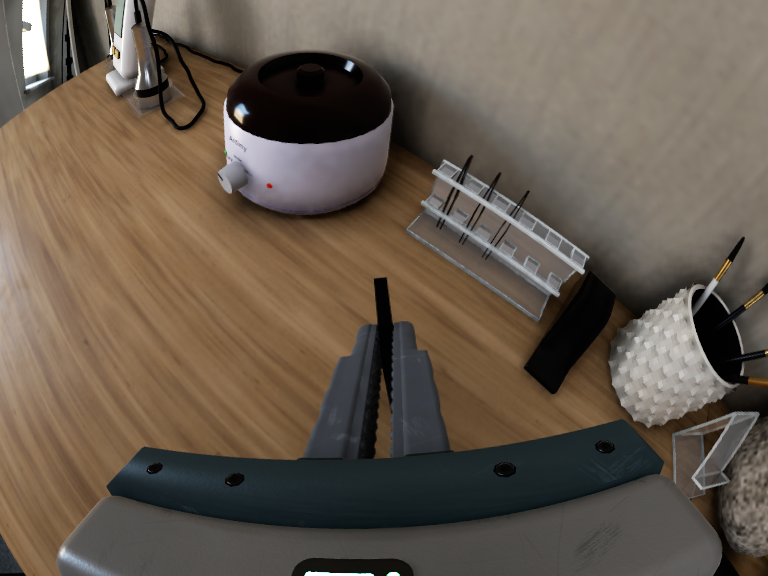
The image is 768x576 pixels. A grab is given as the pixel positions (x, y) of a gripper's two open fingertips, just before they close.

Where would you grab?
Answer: [[552, 306], [594, 346]]

